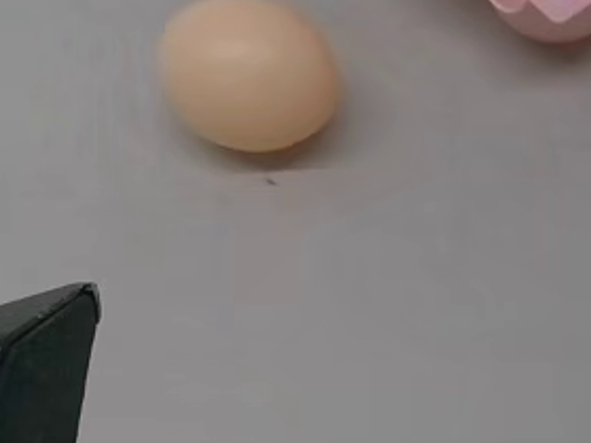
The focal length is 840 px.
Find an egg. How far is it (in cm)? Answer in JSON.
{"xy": [246, 66], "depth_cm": 19.8}
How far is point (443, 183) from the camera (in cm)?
20.9
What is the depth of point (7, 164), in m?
0.228
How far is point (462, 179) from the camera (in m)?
0.210
